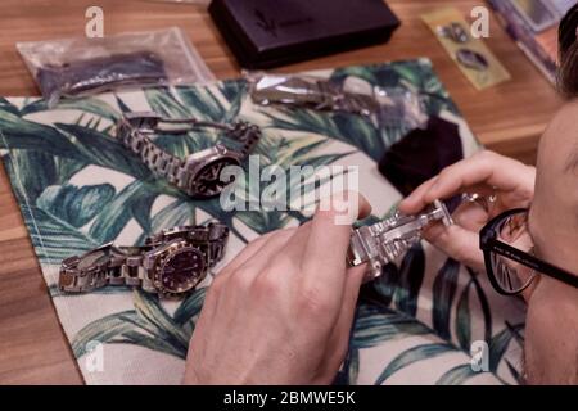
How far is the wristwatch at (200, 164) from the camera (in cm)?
81.8
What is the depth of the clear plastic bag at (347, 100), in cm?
97.9
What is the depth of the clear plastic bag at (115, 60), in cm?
90.3
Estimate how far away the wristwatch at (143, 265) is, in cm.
72.3
